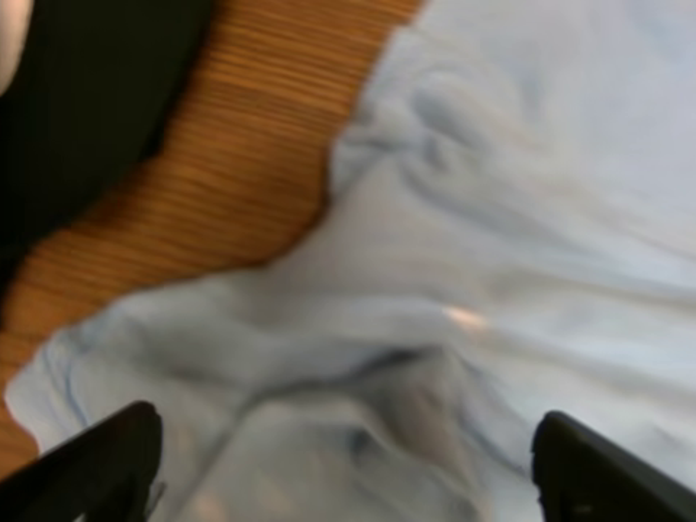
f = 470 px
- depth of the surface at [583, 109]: 17.1 centimeters
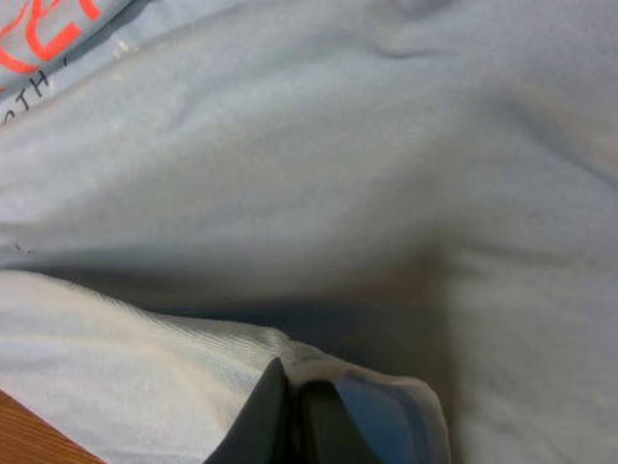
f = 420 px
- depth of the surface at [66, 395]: 26.4 centimeters
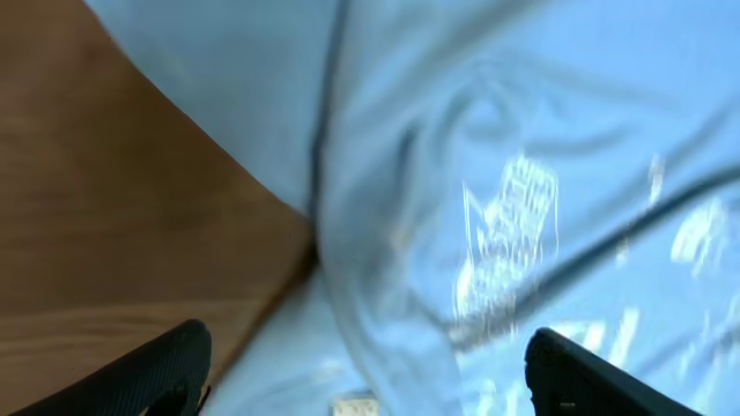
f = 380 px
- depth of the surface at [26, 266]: 17.0 centimeters
